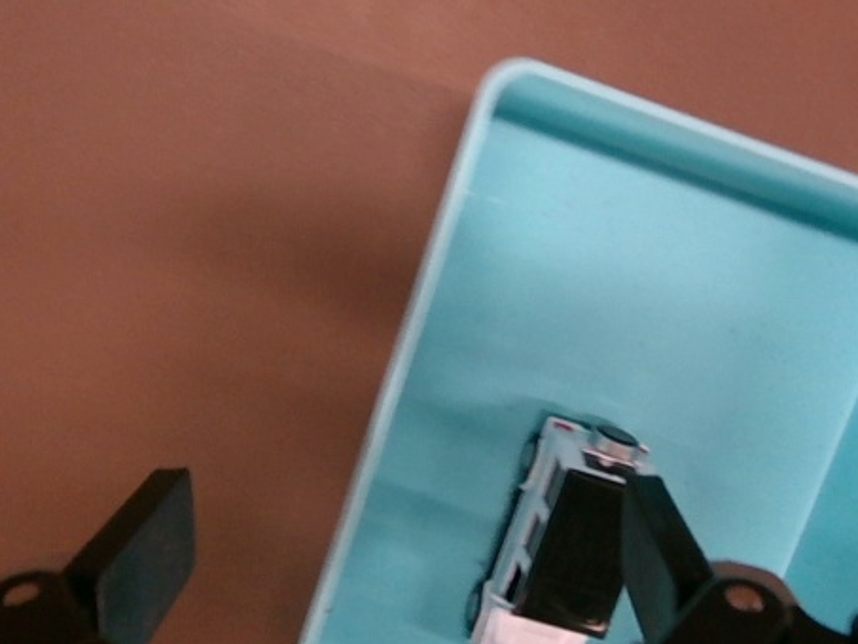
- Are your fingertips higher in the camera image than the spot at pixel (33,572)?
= yes
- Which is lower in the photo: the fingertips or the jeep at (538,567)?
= the jeep at (538,567)
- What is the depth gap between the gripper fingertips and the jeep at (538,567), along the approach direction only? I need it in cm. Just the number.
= 12.9
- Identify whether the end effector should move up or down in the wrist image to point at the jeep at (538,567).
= down
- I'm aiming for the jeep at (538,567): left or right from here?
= right
